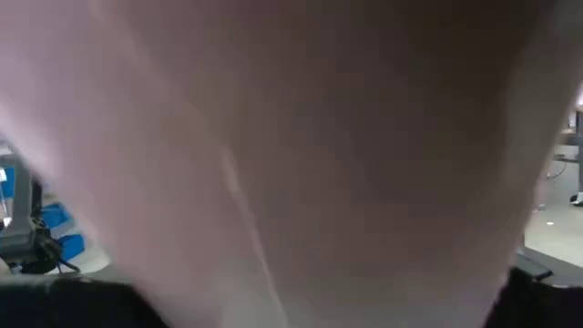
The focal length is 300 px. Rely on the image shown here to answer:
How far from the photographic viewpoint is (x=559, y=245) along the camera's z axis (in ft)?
6.978

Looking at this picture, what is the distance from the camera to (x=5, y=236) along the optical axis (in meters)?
0.618

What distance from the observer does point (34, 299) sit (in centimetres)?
3.5

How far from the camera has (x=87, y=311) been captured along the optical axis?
1.60 inches

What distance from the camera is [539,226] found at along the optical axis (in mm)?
2470

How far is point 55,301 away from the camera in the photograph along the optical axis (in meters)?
0.036

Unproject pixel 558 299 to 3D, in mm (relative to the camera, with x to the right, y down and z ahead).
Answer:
(48, 24, 52)

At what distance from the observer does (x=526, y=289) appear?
0.194 ft

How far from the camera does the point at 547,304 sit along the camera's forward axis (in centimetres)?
5.4

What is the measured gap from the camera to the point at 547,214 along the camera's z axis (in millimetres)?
2675
